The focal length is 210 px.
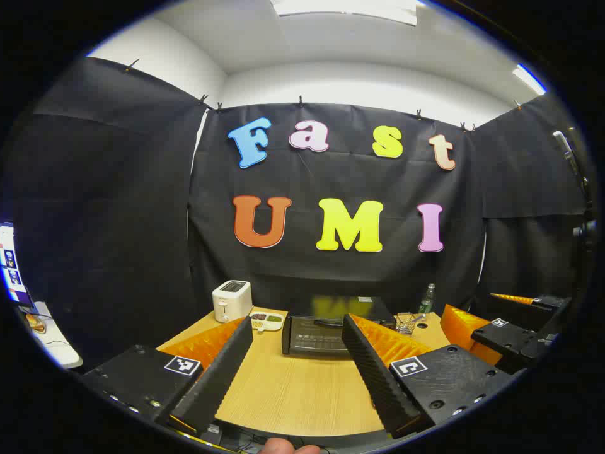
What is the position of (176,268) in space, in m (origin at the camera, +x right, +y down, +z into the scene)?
(-0.633, 0.235, 0.851)

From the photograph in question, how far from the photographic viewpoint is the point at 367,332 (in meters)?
0.111

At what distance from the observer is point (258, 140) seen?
1022mm

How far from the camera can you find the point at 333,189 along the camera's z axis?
1.014m

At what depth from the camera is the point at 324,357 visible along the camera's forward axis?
501mm

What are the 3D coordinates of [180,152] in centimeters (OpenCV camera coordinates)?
(-65.0, -45.3, 86.6)

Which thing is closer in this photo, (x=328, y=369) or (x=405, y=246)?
(x=328, y=369)

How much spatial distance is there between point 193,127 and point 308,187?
807 mm

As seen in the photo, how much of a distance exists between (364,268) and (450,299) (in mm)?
608

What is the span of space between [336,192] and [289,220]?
0.294 m

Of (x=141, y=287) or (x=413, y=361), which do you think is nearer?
(x=413, y=361)

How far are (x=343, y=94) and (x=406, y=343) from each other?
1.489 m

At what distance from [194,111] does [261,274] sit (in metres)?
1.159

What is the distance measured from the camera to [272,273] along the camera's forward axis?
3.205 feet

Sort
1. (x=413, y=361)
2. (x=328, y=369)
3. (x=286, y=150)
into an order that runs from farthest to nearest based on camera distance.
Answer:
(x=286, y=150), (x=328, y=369), (x=413, y=361)

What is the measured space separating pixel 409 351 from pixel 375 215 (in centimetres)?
98.9

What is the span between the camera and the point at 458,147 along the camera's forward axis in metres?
0.898

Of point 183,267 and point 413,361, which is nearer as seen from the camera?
point 413,361

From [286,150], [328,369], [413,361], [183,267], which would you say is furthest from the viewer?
[286,150]

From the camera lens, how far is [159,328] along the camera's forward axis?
26.26 inches

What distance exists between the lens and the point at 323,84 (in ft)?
3.534

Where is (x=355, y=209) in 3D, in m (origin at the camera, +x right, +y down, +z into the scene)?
(0.271, -0.106, 1.008)

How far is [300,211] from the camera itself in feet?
3.311
